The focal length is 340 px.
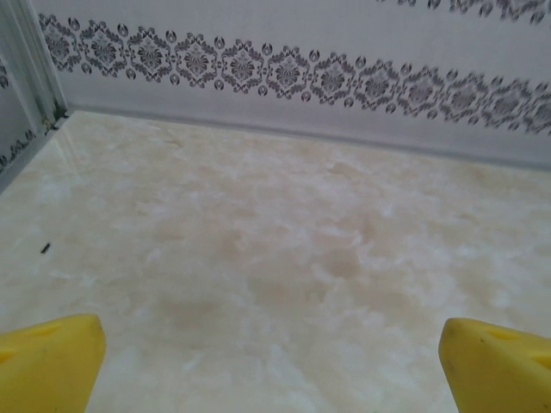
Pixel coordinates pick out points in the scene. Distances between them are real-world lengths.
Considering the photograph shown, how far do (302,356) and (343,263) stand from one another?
0.331 ft

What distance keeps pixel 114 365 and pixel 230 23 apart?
1.233 feet

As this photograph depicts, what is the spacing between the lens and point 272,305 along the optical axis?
29.0cm

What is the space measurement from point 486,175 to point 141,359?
46.6 cm

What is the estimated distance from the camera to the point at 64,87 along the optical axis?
47.1 centimetres

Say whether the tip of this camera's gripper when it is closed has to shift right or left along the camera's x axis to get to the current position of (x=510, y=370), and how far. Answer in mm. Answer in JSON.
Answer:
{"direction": "right", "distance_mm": 48}

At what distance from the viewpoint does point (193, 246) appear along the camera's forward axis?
0.325 m

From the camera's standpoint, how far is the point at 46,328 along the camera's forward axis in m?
0.082

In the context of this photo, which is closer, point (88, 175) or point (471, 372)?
point (471, 372)

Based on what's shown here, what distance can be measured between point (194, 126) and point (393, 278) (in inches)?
12.34

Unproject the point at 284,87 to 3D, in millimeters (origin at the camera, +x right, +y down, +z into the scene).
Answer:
(19, -162, 449)

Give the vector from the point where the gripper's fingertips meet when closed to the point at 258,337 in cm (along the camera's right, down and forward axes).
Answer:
(-1.0, 6.8, 17.7)

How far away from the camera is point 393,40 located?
40.0 centimetres

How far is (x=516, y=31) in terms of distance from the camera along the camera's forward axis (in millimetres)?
386

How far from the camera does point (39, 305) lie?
0.882 ft

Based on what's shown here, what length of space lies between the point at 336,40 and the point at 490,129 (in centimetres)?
25.4

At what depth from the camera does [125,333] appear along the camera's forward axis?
0.261 metres

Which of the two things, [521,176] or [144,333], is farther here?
[521,176]

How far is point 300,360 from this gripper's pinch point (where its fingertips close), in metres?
0.188

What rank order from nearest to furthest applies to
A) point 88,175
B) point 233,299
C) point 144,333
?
point 144,333 → point 233,299 → point 88,175

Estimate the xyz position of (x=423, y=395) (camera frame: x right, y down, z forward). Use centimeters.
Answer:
(11.5, 14.0, 25.3)

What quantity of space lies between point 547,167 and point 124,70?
61.2 cm

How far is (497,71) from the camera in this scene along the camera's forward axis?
416 mm

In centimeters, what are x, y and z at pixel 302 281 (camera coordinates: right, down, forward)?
(3.0, 6.6, 31.0)

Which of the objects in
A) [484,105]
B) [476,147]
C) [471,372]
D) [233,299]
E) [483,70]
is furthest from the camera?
[476,147]

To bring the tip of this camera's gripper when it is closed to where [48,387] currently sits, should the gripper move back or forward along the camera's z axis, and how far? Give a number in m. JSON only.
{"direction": "back", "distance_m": 0.021}
